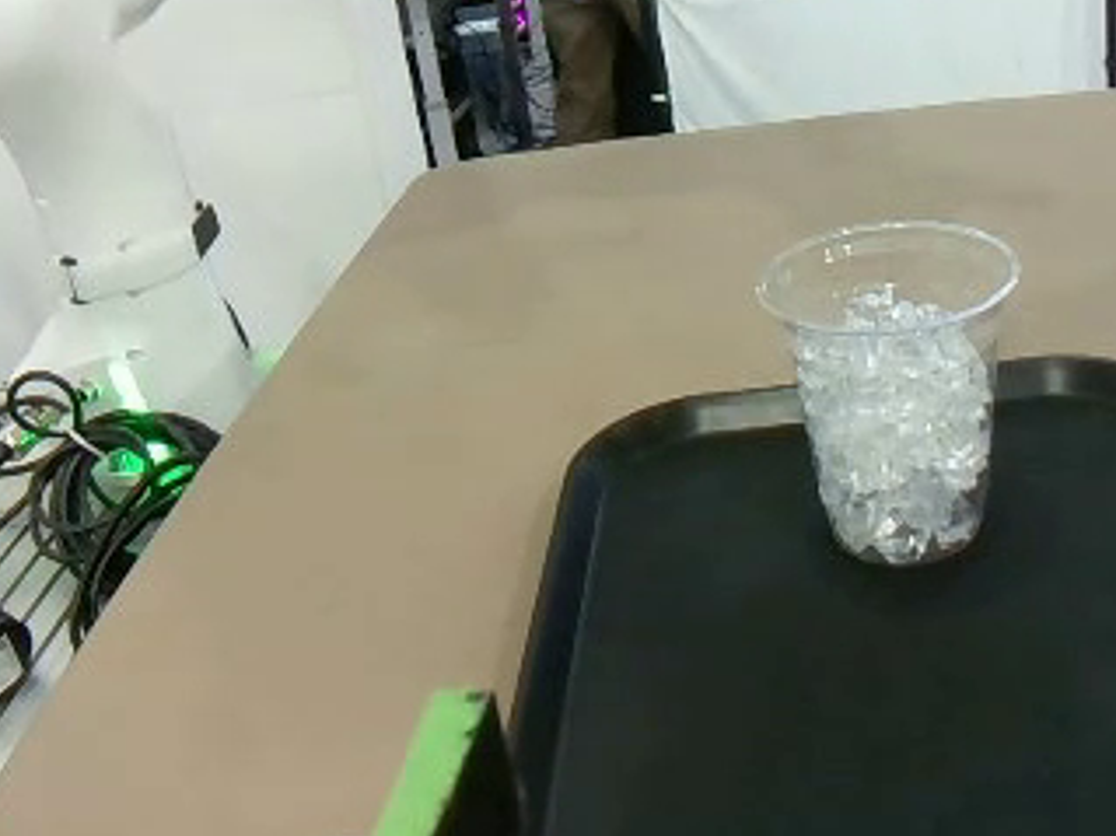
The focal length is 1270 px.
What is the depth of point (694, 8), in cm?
257.6
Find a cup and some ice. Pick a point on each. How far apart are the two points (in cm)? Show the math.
Cup: pixel (886, 306), depth ≈ 43.4 cm
Ice: pixel (893, 386), depth ≈ 40.3 cm
Difference across the image ≈ 2.5 cm
Depth difference = 43.4 − 40.3 = 3.1 cm
Straight-line distance = √(difference across the image² + depth difference²) = √(2.5² + 3.1²) = 4.0 cm
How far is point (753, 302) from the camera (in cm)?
66.0
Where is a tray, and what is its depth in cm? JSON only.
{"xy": [855, 834], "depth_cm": 33.0}
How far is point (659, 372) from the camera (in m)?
0.605
